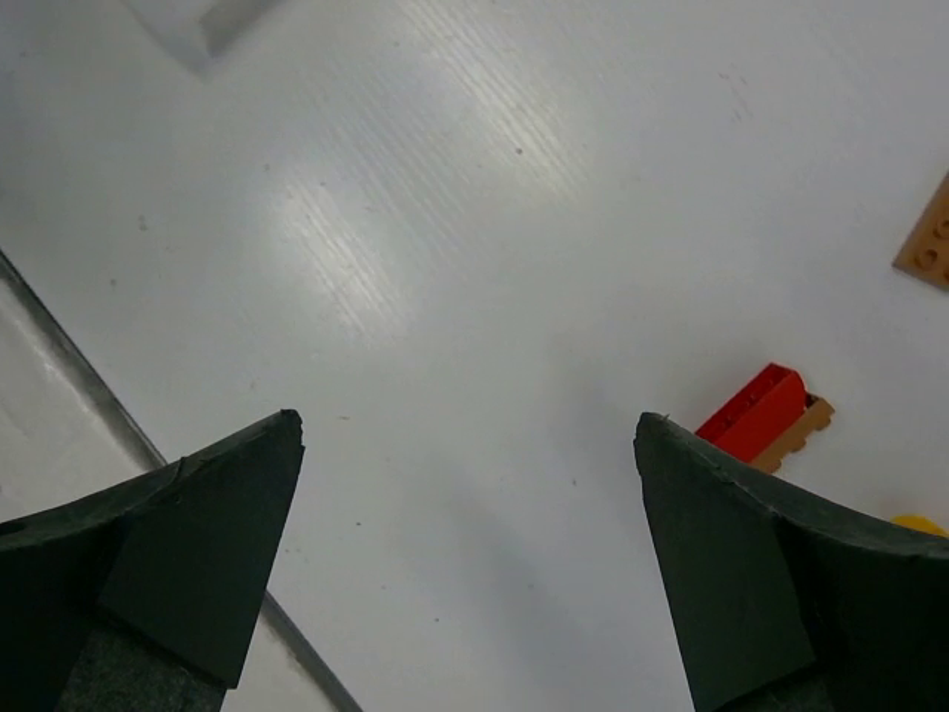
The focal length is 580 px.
Pulling the red brick seen at (756,411) to centre it in the picture: is the leading edge its right or left side?
(1) right
(2) left
=> 2
If this photo were rotated 180 degrees, would the tray seen at (200,22) end up right of centre?
(1) yes
(2) no
=> 1
Pushing it toward the image centre, which direction does the tray seen at (200,22) go: right or left?
(1) right
(2) left
=> 1
